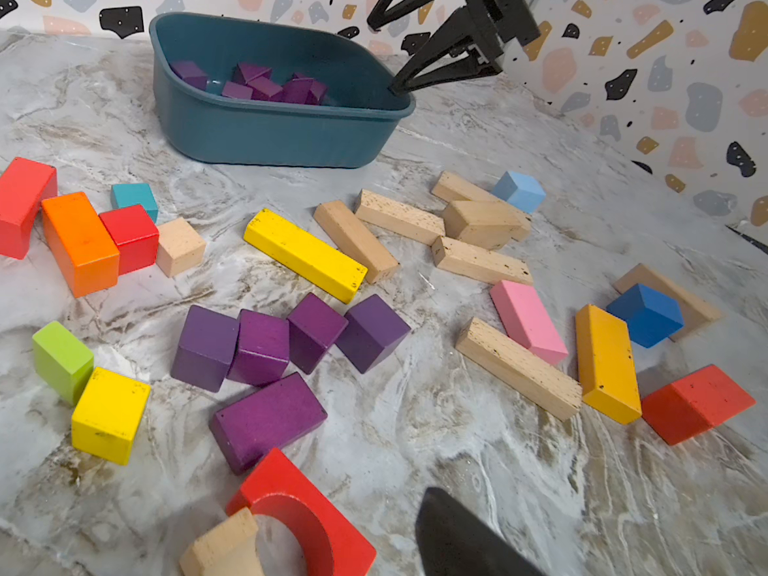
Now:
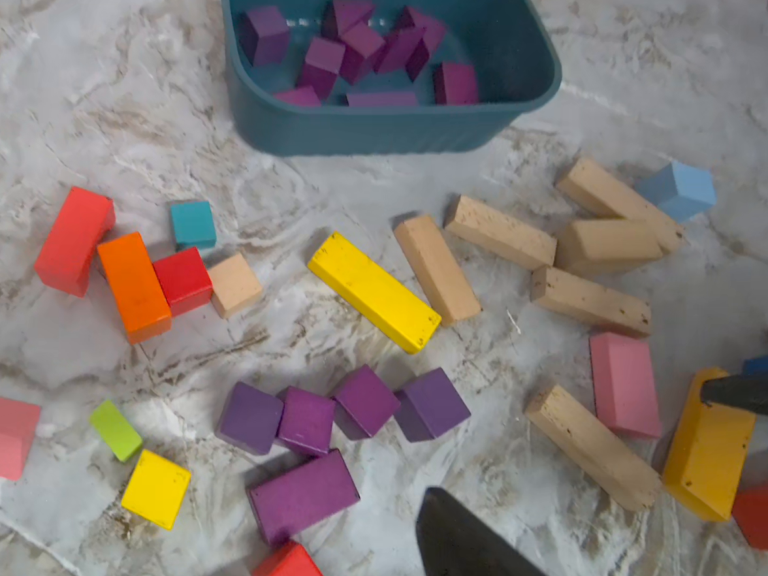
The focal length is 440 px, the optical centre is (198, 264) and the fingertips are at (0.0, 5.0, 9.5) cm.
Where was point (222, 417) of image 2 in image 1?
[177, 356]
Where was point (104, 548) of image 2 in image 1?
[47, 498]
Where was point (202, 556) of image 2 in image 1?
[167, 496]
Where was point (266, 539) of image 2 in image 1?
[237, 465]
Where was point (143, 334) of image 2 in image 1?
[89, 286]
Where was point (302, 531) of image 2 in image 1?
[275, 448]
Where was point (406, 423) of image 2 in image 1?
[357, 345]
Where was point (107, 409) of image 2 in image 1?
[53, 327]
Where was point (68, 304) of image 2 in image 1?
[6, 265]
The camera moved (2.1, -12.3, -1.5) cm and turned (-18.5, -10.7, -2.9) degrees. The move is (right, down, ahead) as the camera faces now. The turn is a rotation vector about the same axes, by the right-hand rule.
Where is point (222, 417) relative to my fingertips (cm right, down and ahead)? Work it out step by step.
In image 1: (177, 356)
Lens distortion: small
Without the rotation = (177, 356) rotated by (18.5, 10.7, 2.9) degrees = (259, 213)
Shift in y = 213 - 417 = -204 px
Pixels from centre = 213 - 264 = -51 px
Depth = (focal length * move down - pixels from centre * move ahead) / shift = (440 * (-12.3) - (-51) * (-1.5)) / (-204) = (-5412 - 76.5) / (-204) = -5488.5 / (-204) = 26.9 cm
Right of the camera ≈ 1.5 cm
Down from the camera ≈ 8.8 cm
Offset = (right, down, depth) - fingertips = (1.5, 8.8, 26.9) - (0.0, 5.0, 9.5) = (1.5, 3.8, 17.4) cm
If I closed now, would that point be between the fingertips? no
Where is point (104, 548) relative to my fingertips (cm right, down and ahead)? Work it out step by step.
In image 1: (47, 498)
Lens distortion: small
Without the rotation = (47, 498) rotated by (18.5, 10.7, 2.9) degrees = (139, 327)
Shift in y = 327 - 548 = -221 px
Pixels from centre = 327 - 264 = 63 px
Depth = (focal length * move down - pixels from centre * move ahead) / shift = (440 * (-12.3) - 63 * (-1.5)) / (-221) = (-5412 - (-94.5)) / (-221) = -5317.5 / (-221) = 24.1 cm
Right of the camera ≈ -5.1 cm
Down from the camera ≈ 14.5 cm
Offset = (right, down, depth) - fingertips = (-5.1, 14.5, 24.1) - (0.0, 5.0, 9.5) = (-5.1, 9.5, 14.6) cm
If I closed now, would that point be between the fingertips? no
